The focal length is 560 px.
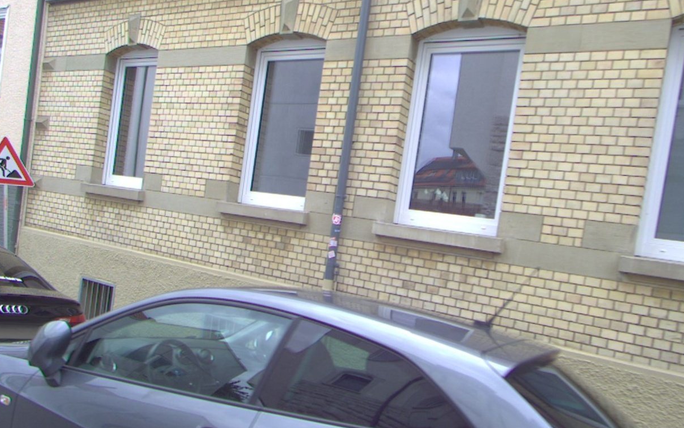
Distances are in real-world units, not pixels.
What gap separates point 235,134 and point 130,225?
2.23 meters

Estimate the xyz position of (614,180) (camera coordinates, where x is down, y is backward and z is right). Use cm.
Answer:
(-26, -470, 231)

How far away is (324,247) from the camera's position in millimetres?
6179

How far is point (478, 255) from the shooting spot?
5.20 meters

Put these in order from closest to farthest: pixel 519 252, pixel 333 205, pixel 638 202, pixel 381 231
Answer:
1. pixel 638 202
2. pixel 519 252
3. pixel 381 231
4. pixel 333 205

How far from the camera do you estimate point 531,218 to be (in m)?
5.00

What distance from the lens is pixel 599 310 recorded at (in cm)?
464

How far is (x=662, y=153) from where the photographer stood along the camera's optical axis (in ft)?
15.5

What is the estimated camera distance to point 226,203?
23.1 ft

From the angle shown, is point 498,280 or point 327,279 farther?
point 327,279

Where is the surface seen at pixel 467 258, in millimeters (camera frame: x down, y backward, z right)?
(409, -5288, 1204)

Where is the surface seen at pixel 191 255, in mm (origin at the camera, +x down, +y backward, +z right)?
(533, -7347, -1980)

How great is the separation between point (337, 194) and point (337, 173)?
26cm

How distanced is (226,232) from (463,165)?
574 cm

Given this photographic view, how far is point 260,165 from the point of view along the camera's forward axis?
7.54m

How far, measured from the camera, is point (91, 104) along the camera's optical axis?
28.8 feet

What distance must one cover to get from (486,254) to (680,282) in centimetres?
158

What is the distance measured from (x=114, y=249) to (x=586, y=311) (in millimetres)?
6338

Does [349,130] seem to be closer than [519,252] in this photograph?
No

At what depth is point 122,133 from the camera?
29.5ft

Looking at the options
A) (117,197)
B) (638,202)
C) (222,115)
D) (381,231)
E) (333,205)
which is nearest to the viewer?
(638,202)

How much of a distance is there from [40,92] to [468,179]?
7678mm

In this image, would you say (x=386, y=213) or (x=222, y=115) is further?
(x=222, y=115)
